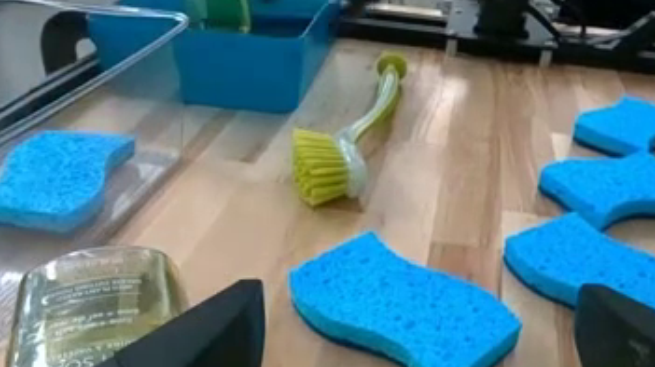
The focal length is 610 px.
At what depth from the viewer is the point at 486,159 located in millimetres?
473

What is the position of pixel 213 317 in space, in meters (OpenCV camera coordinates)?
(-0.016, 0.019, 0.087)

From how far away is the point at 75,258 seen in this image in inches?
9.59

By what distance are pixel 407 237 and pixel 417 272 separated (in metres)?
0.06

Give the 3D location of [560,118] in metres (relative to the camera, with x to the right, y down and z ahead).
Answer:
(0.218, -0.061, 0.550)

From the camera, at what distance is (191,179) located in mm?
431

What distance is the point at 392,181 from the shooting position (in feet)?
1.43

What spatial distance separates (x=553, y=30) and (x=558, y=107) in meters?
0.17

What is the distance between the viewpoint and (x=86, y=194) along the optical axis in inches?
13.60

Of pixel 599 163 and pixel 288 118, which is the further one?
pixel 288 118

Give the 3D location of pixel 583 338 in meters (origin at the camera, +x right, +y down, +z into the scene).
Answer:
(0.044, 0.027, 0.100)

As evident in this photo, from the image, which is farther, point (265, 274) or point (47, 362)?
point (265, 274)

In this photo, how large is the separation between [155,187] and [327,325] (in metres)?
0.19

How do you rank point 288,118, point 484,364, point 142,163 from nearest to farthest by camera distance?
point 484,364
point 142,163
point 288,118

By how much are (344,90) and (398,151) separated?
0.437 feet

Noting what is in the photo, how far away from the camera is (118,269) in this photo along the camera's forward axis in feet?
0.78

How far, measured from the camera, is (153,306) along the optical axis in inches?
8.82

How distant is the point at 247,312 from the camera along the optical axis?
0.09 metres

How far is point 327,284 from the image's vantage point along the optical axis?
30.9 cm

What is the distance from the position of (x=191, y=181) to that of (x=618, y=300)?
1.196 ft

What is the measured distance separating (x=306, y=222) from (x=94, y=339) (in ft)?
0.64

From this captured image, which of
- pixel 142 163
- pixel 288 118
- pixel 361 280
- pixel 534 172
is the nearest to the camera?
pixel 361 280

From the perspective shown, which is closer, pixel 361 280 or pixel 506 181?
pixel 361 280
